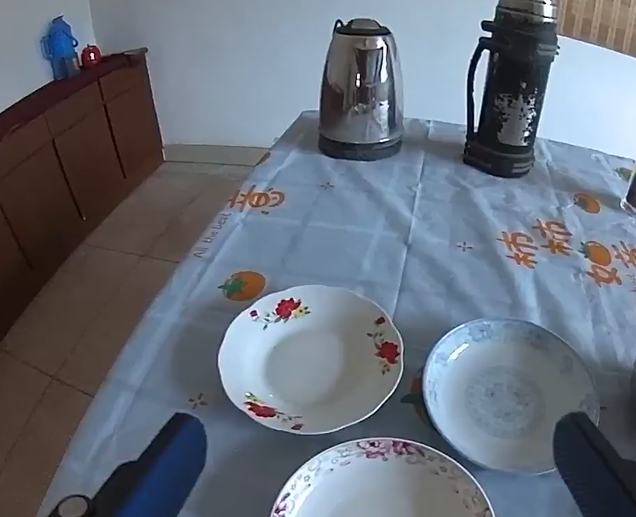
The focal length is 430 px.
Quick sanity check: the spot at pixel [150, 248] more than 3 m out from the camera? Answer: Nope.
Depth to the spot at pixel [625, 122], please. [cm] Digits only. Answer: 158.0
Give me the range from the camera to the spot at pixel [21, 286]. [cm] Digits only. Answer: 164.5
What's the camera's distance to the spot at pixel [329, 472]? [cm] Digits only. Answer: 31.2
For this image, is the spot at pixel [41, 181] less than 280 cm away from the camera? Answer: Yep.
